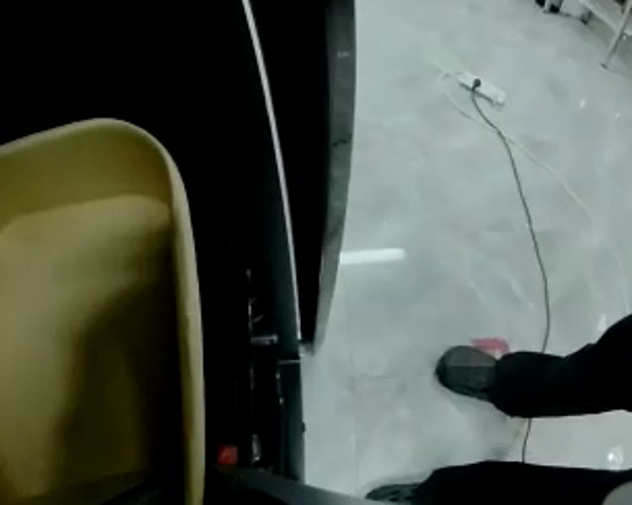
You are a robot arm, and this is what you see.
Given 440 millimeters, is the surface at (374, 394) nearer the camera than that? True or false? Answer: False.
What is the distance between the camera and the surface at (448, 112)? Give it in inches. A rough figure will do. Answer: 51 inches.
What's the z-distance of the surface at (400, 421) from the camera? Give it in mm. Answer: 756 millimeters.
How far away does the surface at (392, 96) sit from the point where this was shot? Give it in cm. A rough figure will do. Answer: 134 centimeters.
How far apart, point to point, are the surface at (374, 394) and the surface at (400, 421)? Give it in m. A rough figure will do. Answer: 0.10 meters.
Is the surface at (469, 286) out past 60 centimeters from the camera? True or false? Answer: True.
